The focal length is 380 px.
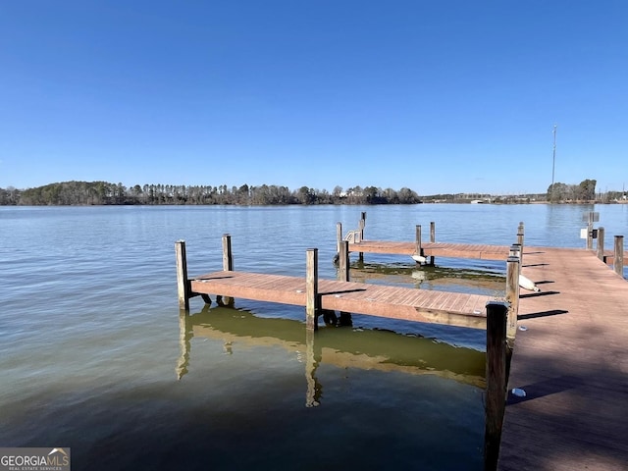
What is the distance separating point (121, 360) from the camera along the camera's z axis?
8344 millimetres

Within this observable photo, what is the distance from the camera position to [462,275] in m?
18.3

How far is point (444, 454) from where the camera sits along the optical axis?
17.0 feet

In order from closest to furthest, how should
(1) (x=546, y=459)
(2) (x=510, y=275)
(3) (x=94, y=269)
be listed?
(1) (x=546, y=459) < (2) (x=510, y=275) < (3) (x=94, y=269)

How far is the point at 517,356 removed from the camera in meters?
6.06

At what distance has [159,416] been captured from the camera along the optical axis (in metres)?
6.11

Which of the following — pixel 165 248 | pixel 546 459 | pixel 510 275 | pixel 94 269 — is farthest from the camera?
pixel 165 248

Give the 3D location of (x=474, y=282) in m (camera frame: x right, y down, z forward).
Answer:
(7.16, 2.08, 16.75)

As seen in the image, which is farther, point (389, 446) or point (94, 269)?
point (94, 269)

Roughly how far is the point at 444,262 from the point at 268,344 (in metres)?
15.2

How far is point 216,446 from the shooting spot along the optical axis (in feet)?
17.5

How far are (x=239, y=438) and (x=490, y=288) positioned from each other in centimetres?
1290

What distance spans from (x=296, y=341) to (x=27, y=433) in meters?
5.53

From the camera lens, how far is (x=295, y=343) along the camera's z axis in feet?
31.1

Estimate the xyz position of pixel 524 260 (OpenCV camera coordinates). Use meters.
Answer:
(8.66, 1.03, 15.44)

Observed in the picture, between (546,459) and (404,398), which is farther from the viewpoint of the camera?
(404,398)

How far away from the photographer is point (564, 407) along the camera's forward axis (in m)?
4.47

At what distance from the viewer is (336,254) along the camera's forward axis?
2414 centimetres

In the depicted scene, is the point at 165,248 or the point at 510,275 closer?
the point at 510,275

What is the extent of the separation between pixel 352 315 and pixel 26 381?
8134mm

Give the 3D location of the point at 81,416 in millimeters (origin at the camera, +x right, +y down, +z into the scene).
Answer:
(-3783, 2951, 6117)

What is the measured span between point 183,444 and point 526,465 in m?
4.41

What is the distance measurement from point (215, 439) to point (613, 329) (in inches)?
290
